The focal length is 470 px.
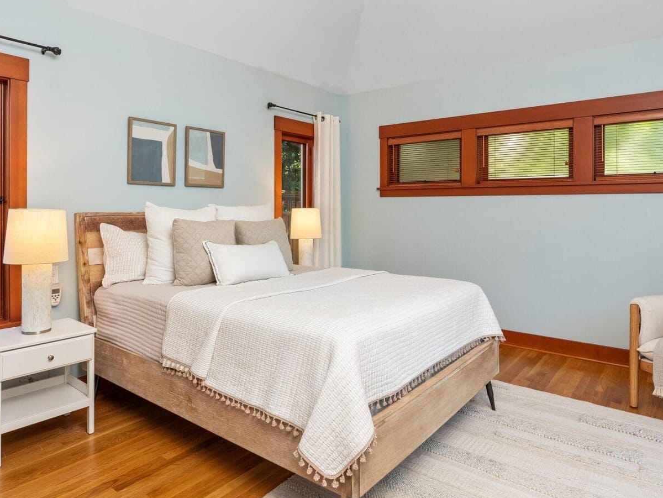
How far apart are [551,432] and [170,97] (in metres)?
3.41

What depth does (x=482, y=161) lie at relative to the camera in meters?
4.36

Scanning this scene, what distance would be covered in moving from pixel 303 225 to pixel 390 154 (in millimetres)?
1365

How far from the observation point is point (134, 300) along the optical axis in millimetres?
2704

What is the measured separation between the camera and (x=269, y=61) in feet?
14.0

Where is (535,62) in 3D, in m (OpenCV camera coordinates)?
(1.77, -1.62, 3.94)

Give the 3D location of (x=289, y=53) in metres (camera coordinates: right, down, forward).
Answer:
(-0.40, -1.84, 4.30)

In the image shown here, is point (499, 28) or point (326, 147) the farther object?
point (326, 147)

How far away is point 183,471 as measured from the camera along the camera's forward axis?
2324 mm

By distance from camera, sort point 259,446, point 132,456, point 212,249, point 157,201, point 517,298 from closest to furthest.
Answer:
point 259,446 → point 132,456 → point 212,249 → point 157,201 → point 517,298

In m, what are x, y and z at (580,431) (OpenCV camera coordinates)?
(1.38, 1.00, 2.68)

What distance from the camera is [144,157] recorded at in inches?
136

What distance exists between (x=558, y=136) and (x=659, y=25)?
1.04m

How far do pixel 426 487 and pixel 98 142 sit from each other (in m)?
2.87

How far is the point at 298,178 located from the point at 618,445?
3.54 meters

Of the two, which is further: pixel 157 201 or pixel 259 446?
pixel 157 201

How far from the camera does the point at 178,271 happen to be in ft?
9.62

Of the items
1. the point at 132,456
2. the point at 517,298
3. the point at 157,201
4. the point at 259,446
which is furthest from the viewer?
the point at 517,298

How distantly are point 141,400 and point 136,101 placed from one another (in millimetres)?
2062

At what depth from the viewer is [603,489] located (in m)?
2.16

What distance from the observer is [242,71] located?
4.10m

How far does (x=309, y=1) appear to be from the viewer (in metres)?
3.89

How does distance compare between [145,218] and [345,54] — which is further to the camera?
[345,54]
